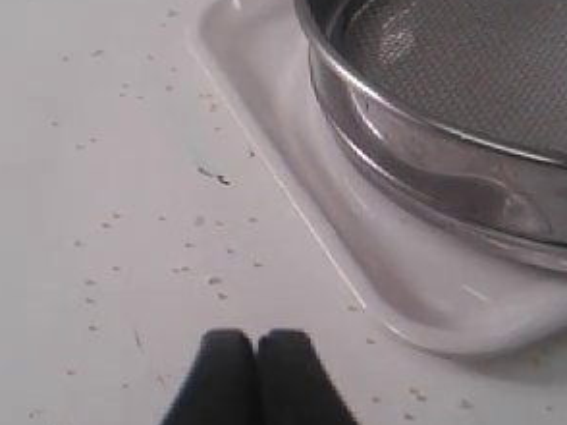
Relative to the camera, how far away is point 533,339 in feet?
0.913

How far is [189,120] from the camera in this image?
13.68 inches

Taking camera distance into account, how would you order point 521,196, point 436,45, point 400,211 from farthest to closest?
point 436,45 > point 400,211 > point 521,196

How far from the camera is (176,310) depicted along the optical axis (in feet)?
0.951

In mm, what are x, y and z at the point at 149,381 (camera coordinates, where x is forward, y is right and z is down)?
(273, -38, 48)

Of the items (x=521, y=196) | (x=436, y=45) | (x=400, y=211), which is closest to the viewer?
(x=521, y=196)

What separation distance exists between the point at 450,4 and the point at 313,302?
0.503 ft

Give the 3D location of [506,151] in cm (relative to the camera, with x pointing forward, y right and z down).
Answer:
(25.0, 5.8, -1.6)

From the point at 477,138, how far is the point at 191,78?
144 mm

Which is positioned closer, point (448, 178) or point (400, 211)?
point (448, 178)

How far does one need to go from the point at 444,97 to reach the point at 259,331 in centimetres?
11.7

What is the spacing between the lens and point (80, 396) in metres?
0.271

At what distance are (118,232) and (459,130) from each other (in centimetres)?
12.0

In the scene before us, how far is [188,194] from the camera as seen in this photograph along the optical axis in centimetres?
32.2

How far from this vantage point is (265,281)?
29.6 centimetres

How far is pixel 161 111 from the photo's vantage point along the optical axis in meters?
0.352

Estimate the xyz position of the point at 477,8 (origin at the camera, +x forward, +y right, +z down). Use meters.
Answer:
(0.377, 0.077, -0.081)

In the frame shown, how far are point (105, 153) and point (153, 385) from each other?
0.100m

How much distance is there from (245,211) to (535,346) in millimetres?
99

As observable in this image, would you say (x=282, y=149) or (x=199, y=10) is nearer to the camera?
(x=282, y=149)

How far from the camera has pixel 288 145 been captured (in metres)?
0.334

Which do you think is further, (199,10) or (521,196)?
(199,10)

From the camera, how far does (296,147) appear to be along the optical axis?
333 millimetres
